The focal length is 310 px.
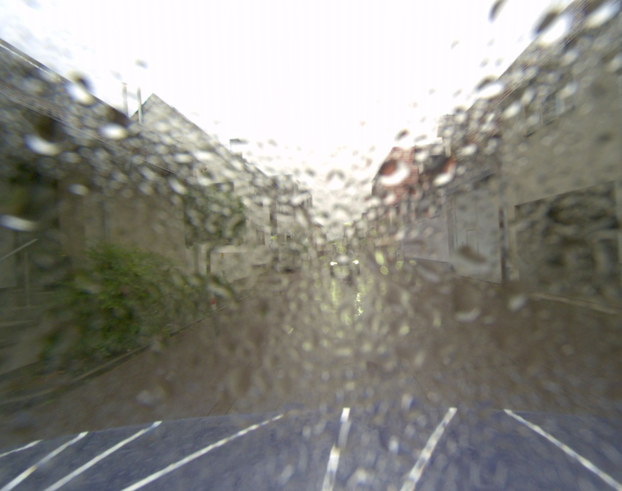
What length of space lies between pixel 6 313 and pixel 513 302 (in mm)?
9934

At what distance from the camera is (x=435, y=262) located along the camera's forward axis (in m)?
15.0

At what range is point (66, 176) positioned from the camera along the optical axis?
6042mm

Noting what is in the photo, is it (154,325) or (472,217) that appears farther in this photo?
(472,217)

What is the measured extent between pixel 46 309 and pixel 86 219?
5.55ft

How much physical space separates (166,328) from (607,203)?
11.0m

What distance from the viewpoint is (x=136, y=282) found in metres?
5.27

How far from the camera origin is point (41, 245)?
634 cm

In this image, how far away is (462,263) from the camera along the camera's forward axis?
12394 millimetres

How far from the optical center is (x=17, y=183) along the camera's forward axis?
643cm

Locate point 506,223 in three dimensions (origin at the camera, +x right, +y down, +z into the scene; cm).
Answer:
(564, -64, 839)

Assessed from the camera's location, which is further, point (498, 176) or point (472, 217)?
point (472, 217)

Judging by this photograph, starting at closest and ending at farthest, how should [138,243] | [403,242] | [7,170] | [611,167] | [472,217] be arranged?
[611,167], [7,170], [138,243], [472,217], [403,242]

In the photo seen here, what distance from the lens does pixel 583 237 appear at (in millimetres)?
7630

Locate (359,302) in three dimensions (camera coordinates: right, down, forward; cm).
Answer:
(154, 174, 942)

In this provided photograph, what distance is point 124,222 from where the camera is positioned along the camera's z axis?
7.17 meters

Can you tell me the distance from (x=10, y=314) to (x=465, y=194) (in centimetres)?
1280

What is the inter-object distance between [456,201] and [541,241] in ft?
17.5

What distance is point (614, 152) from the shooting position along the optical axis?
4.77 m

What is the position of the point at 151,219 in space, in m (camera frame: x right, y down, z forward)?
(-3.76, -0.63, 8.14)

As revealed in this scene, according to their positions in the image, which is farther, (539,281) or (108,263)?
(539,281)

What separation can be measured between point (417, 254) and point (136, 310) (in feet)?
51.3

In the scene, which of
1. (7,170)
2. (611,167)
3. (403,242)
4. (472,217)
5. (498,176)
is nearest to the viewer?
(611,167)
